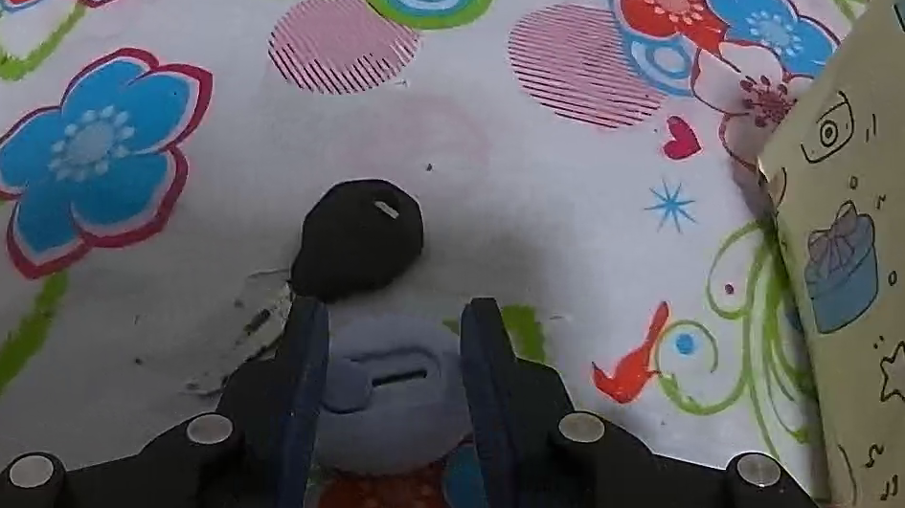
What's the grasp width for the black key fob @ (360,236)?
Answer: 1.2 in
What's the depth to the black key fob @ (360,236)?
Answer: 5.8 in
